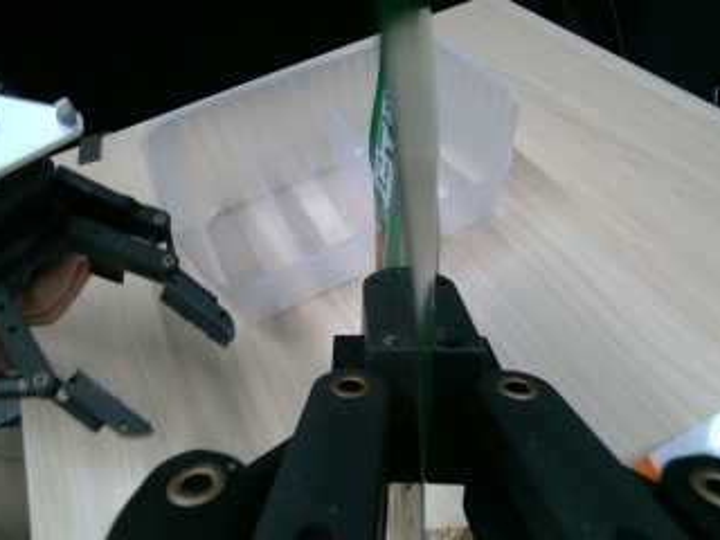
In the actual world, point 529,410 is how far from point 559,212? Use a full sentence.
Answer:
A straight line from point 529,410 to point 559,212 would be 34.4 centimetres long.
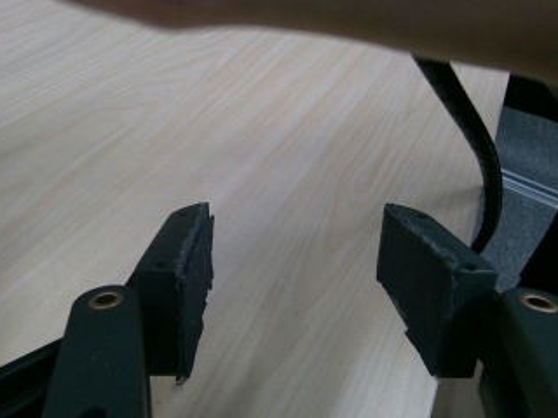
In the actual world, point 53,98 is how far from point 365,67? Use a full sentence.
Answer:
A straight line from point 53,98 to point 365,67 would be 25.8 centimetres long.
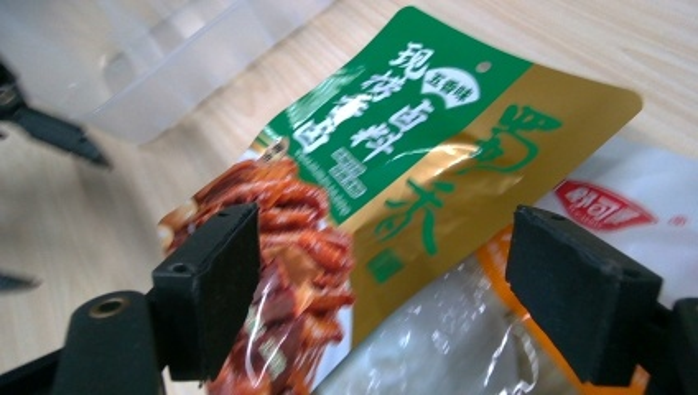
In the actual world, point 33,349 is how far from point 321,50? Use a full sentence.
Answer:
A straight line from point 33,349 to point 321,50 would be 27.9 centimetres long.
